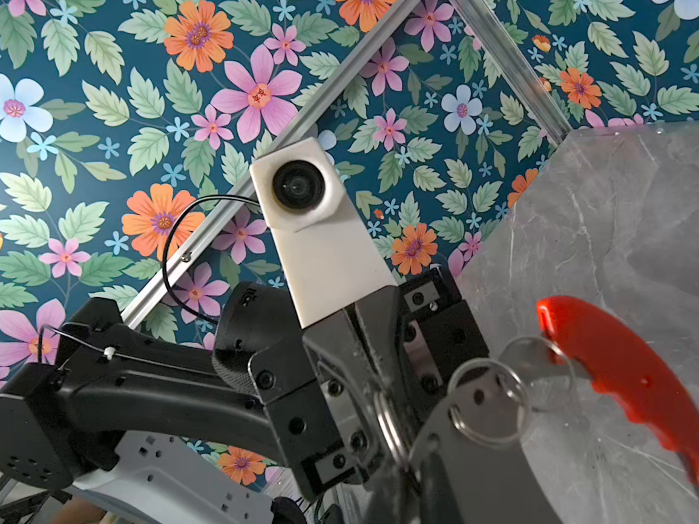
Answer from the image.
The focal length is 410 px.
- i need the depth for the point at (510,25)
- The camera is 68.1 cm from the point at (510,25).
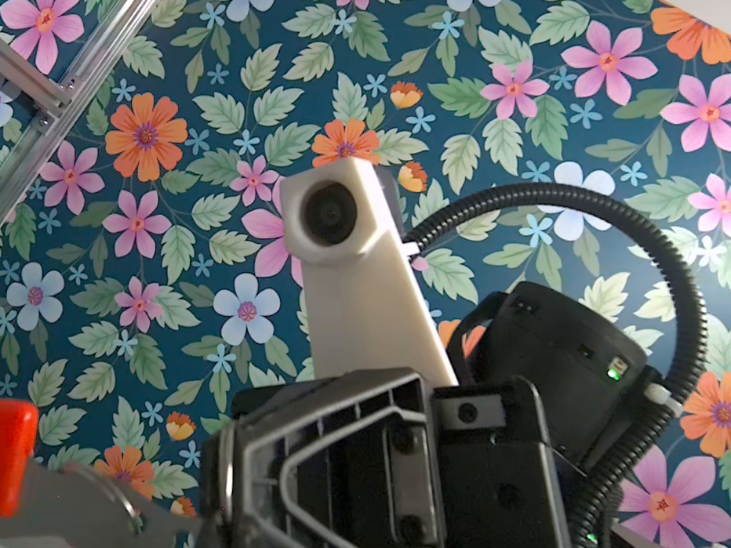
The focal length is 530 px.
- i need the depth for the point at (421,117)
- The camera is 71.5 cm from the point at (421,117).
